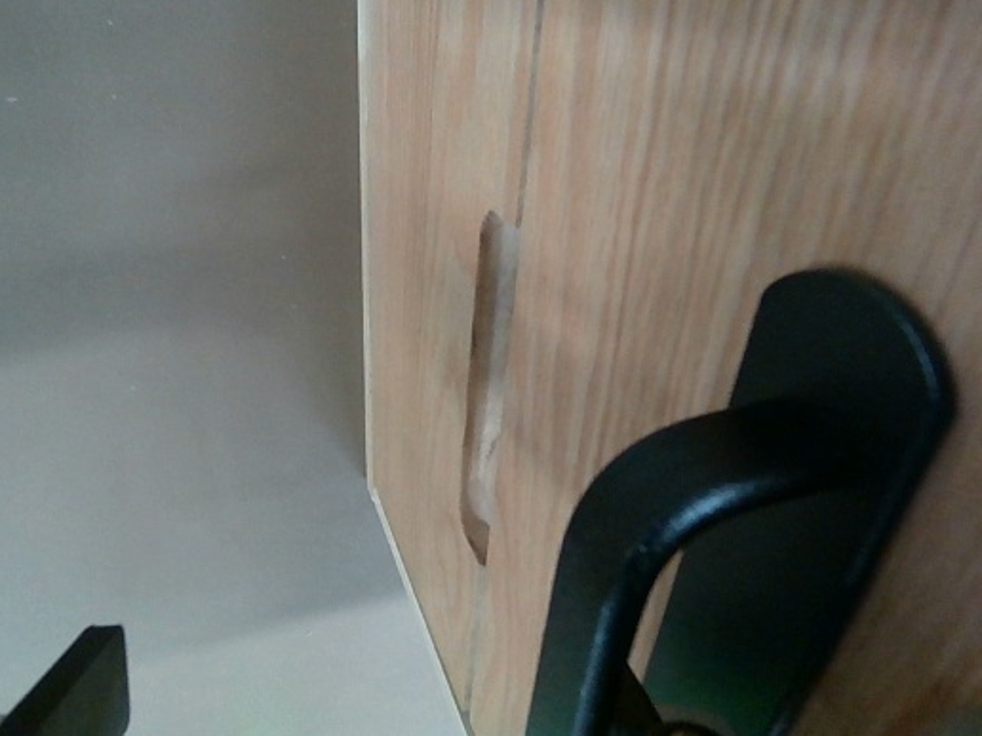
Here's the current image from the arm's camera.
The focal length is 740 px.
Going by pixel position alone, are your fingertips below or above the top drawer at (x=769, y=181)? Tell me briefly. The fingertips appear below the top drawer at (x=769, y=181) in the frame.
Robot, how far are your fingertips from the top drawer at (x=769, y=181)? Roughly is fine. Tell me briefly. From the fingertips, the distance to the top drawer at (x=769, y=181) comes to 12 centimeters.
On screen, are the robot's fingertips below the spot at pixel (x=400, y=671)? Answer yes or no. No.
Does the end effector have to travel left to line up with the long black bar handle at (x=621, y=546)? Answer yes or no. no
